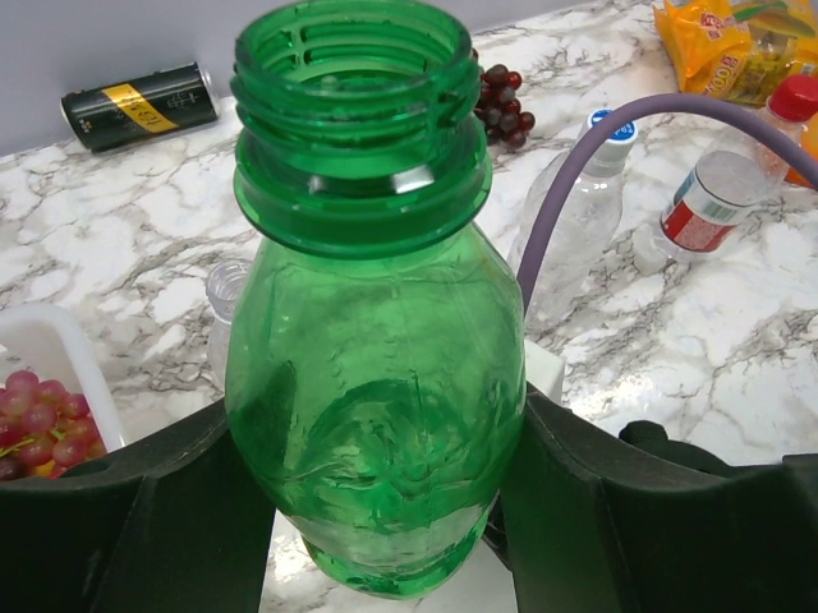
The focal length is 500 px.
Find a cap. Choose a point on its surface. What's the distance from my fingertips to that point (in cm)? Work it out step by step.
Where the fingertips would meet: at (390, 375), depth ≈ 14.9 cm
Cap: at (794, 101), depth ≈ 34.7 cm
Forward = object depth − fingertip depth = 34.7 − 14.9 = 19.8 cm
Right of the fingertips ≈ 27.4 cm
Down from the fingertips ≈ -16.7 cm
Straight-line distance = √(forward² + right² + down²) = √(19.8² + 27.4² + (-16.7)²) = 37.7 cm
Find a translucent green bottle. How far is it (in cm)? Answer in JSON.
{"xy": [376, 377], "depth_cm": 7.0}
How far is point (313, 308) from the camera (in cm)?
6.9
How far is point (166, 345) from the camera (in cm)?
43.4
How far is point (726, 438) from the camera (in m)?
0.41
